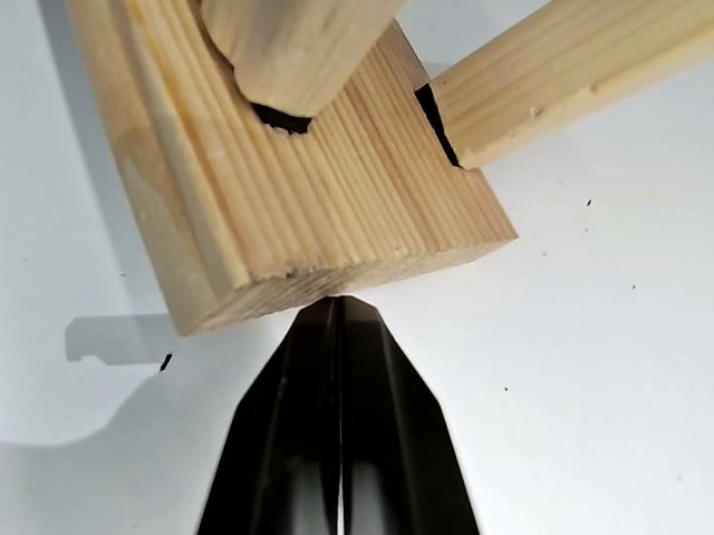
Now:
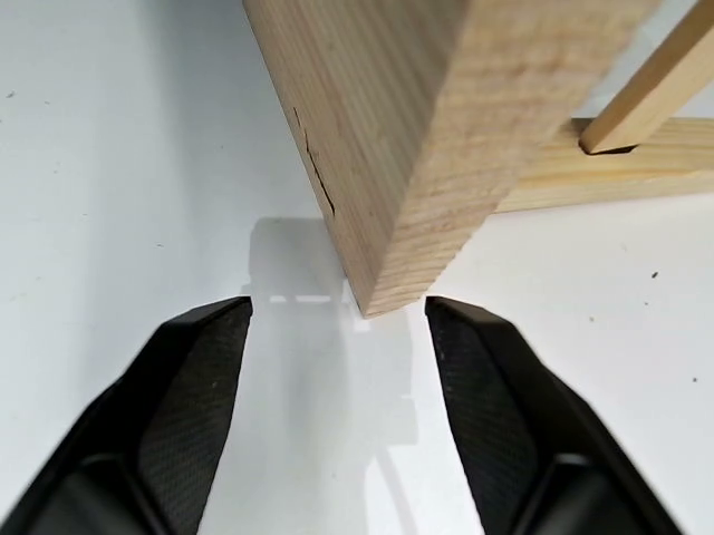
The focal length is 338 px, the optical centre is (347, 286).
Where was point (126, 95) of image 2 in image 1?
[48, 117]
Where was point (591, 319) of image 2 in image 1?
[561, 262]
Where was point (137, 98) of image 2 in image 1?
[62, 118]
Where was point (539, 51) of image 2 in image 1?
moved
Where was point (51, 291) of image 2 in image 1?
[38, 357]
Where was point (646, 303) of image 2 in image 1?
[602, 237]
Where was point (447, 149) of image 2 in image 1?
moved
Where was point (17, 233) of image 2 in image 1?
out of view
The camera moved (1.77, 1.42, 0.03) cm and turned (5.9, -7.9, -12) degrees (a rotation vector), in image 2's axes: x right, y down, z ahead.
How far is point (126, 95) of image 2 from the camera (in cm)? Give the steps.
Same point in image 1: (48, 117)
Lens distortion: small
With the camera's turn undone = (48, 117) rotated by (-5.9, 7.9, 12) degrees = (165, 126)
Disparity in x = 165 - 126 = 39 px
Pixels from centre = 165 - 347 = -182 px
Depth = (focal length * move right - pixels from centre * move ahead) / disparity = (338 * 1.77 - (-182) * 0.03) / 39 = (598.26 - (-5.46)) / 39 = 603.72 / 39 = 15.5 cm
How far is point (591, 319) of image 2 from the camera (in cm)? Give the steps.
Same point in image 1: (561, 262)
Lens distortion: small
With the camera's turn undone = (561, 262) rotated by (-5.9, 7.9, 12) degrees = (631, 351)
Disparity in x = 631 - 591 = 40 px
Pixels from centre = 631 - 347 = 284 px
Depth = (focal length * move right - pixels from centre * move ahead) / disparity = (338 * 1.77 - 284 * 0.03) / 40 = (598.26 - 8.52) / 40 = 589.74 / 40 = 14.7 cm
